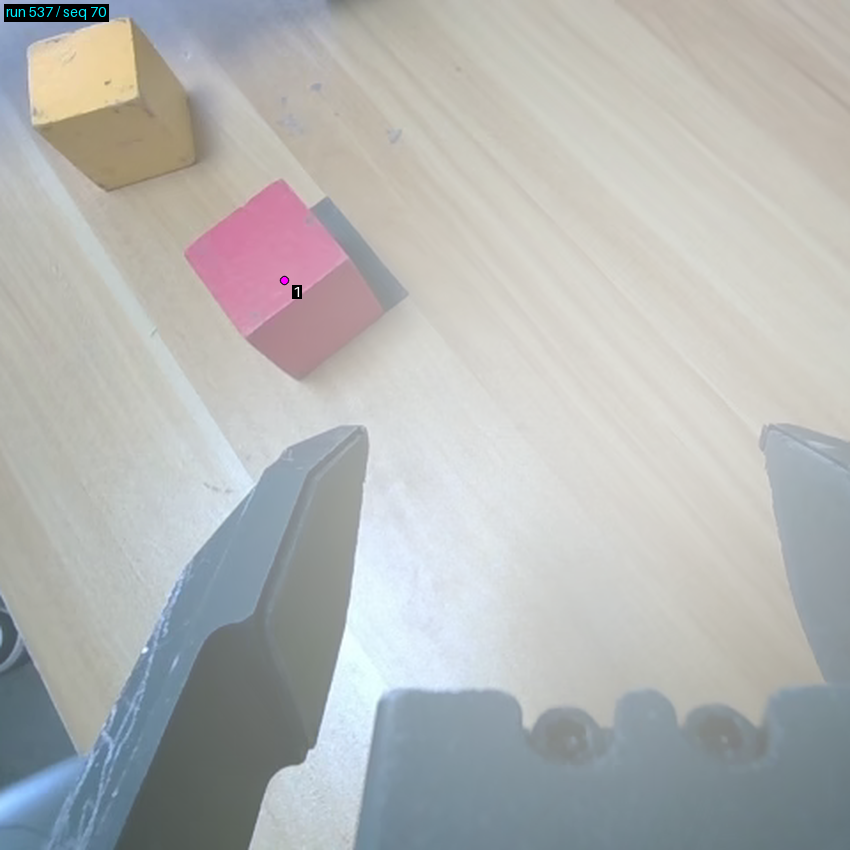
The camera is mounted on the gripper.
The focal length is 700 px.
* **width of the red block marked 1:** 5.4 cm
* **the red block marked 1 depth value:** 21.0 cm
